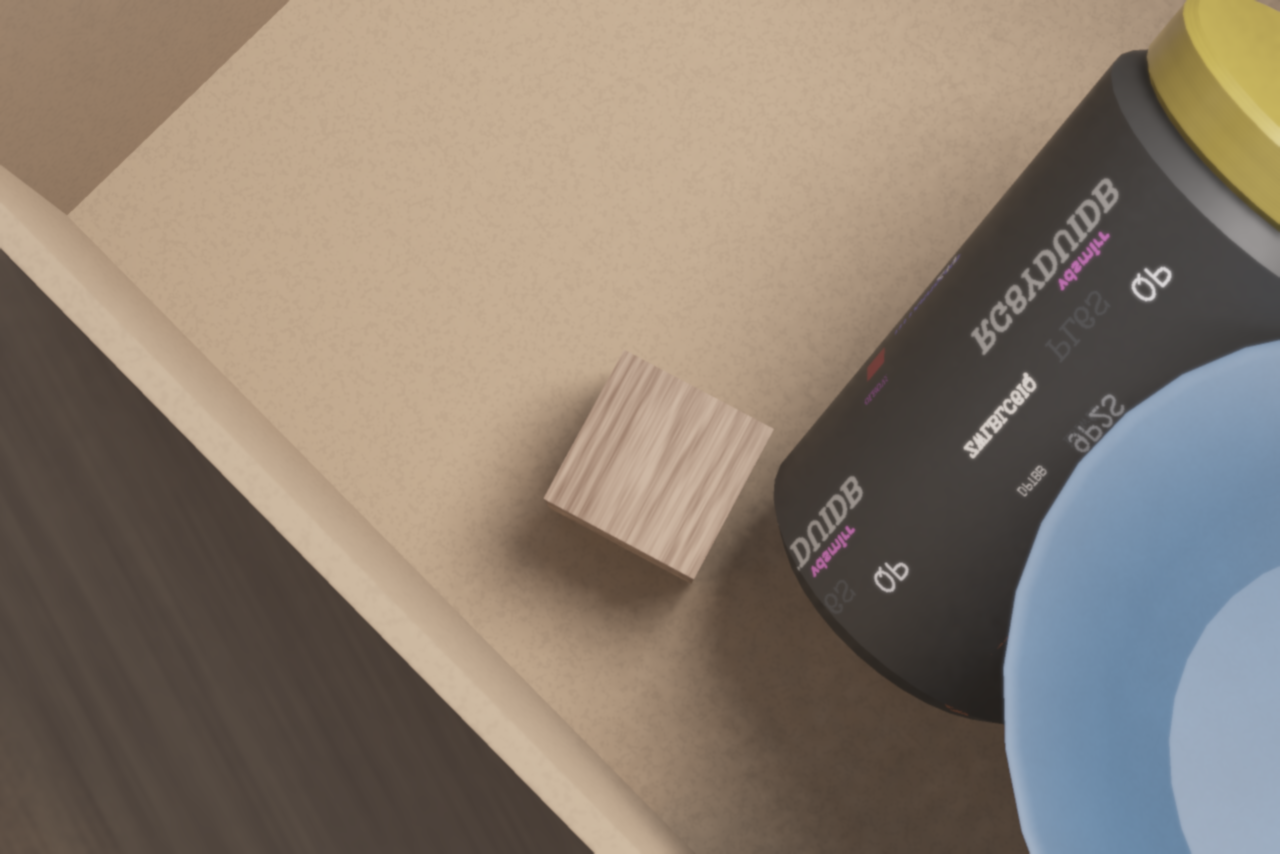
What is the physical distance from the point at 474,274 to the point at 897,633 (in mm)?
145

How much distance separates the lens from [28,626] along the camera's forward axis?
62.1cm

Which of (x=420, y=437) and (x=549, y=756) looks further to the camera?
(x=420, y=437)

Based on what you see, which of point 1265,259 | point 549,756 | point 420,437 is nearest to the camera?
point 549,756

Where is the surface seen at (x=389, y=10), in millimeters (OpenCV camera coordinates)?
(-59, -99, 630)

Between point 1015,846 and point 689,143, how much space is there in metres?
0.181

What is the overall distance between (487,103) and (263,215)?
0.194 ft

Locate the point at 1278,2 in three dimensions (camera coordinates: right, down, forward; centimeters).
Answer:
(15.1, -10.1, 62.9)

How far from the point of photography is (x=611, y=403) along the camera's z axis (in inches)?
23.00

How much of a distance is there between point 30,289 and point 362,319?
79 millimetres

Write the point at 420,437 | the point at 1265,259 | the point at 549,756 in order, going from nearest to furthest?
the point at 549,756
the point at 1265,259
the point at 420,437

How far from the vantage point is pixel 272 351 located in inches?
24.53

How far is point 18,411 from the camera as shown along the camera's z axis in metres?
0.625

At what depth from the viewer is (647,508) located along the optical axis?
1.909 ft

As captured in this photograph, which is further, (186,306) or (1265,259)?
(186,306)

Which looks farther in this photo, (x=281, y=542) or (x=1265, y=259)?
(x=281, y=542)

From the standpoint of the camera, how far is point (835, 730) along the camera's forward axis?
615 mm

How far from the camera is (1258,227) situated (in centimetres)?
49.1

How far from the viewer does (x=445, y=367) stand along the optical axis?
62.3 centimetres

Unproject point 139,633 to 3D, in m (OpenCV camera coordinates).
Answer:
(-0.117, 0.048, 0.620)

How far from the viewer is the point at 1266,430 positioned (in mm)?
492

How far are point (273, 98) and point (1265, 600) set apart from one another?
0.269 meters

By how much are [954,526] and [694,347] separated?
11.1 cm
